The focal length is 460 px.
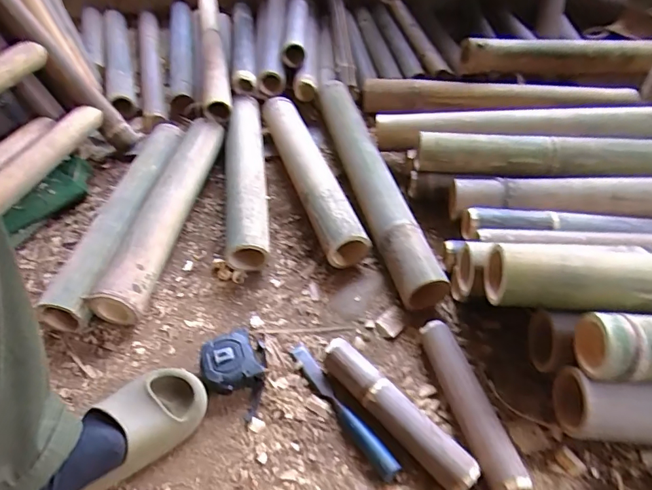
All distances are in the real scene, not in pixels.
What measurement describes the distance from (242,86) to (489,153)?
0.580 m

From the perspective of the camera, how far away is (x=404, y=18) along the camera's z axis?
1173 mm

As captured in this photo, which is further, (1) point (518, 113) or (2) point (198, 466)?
(1) point (518, 113)

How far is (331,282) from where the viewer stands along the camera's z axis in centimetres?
78.2

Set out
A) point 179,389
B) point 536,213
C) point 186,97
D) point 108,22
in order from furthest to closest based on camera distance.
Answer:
1. point 108,22
2. point 186,97
3. point 536,213
4. point 179,389

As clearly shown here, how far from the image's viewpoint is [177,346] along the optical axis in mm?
706

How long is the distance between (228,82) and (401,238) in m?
0.593

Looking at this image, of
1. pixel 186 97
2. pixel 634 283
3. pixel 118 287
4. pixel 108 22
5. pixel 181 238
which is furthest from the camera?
pixel 108 22

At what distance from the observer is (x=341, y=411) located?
0.621 metres

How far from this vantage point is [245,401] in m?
0.643

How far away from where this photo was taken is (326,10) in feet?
4.324

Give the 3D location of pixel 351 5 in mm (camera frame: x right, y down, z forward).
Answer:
(71, -660, 1270)

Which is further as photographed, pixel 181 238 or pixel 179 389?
pixel 181 238

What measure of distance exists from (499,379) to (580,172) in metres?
0.434

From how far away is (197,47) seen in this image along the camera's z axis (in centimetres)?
116.4

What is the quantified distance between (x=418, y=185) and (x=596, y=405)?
50.8 centimetres

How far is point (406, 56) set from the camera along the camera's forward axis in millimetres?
1309

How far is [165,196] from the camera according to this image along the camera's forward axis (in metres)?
0.855

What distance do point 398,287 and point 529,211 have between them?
0.918ft

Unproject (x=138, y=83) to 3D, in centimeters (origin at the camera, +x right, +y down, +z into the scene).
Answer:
(-50.3, -43.3, 123.6)

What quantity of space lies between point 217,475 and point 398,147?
726 mm

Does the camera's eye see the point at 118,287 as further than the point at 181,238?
No

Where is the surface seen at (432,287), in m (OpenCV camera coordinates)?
(0.165, 0.066, 0.715)
